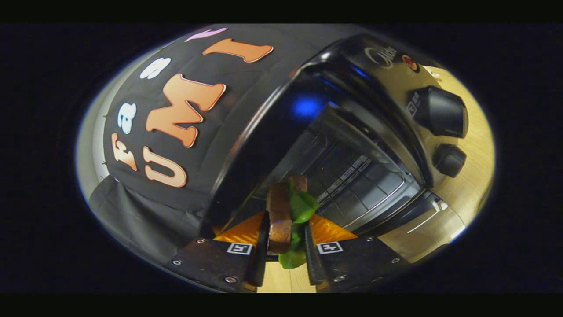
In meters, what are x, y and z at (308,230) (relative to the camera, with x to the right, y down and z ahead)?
(0.018, 0.057, 0.097)

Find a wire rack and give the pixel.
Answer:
[352,185]

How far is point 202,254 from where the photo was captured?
0.055m

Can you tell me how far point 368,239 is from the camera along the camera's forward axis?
0.067 meters

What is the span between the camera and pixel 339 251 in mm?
62

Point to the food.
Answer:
(281, 211)

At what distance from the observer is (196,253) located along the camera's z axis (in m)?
0.055

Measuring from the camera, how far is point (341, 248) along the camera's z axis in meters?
0.065

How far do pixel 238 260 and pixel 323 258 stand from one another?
4.5 centimetres

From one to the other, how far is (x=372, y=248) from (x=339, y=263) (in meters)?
0.024

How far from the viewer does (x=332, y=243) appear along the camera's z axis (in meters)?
0.071

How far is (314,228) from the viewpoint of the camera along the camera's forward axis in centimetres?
9.9

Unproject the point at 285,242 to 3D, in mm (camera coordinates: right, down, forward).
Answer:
(0, 72, 99)

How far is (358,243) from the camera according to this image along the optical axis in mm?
66

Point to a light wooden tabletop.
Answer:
(475, 163)

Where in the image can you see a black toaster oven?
[352,88]
